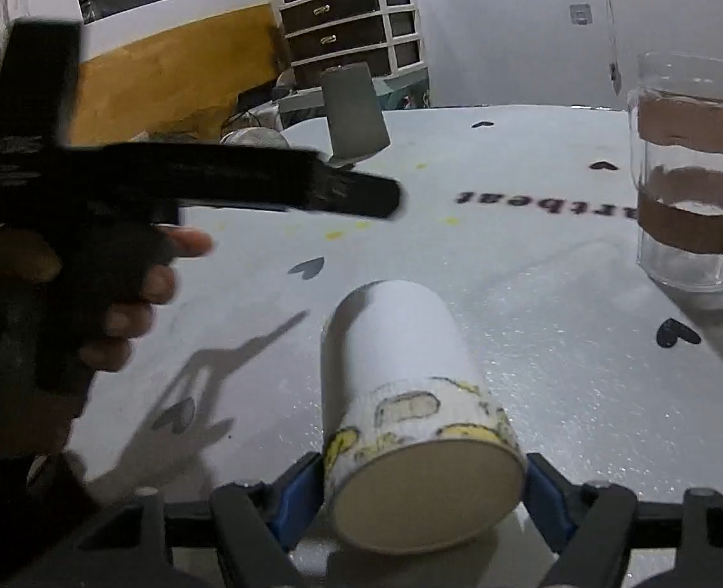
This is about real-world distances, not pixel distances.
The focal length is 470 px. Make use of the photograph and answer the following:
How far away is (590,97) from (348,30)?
0.669 m

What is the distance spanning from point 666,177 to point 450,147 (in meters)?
0.340

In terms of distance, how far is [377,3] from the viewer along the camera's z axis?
105.6cm

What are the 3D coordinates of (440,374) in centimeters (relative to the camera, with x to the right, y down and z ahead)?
(2.1, 2.1, 12.2)

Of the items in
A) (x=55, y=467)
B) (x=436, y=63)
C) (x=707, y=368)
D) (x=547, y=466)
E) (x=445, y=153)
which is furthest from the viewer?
(x=436, y=63)

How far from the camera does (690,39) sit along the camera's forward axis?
81.4cm

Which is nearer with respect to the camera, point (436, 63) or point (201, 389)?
point (201, 389)

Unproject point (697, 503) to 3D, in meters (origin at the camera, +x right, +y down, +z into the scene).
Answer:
(0.064, 0.039, 0.067)

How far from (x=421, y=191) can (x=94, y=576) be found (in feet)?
1.349

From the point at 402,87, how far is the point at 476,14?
1.001 ft

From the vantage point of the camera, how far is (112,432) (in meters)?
0.259

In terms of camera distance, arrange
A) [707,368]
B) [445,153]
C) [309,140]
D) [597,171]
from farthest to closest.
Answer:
[309,140], [445,153], [597,171], [707,368]

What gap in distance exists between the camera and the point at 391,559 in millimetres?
154

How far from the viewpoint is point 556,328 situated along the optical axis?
231 millimetres

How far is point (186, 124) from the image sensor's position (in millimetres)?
1247

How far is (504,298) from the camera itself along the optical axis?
264 millimetres

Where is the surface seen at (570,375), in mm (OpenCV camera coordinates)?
(97, 37, 202)

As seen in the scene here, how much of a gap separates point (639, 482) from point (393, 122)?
64.7 cm

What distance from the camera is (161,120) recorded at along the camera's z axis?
1.234 m

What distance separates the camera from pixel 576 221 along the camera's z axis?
318 millimetres

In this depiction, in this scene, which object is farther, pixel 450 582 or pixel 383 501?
pixel 450 582

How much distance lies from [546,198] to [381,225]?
13.8 centimetres
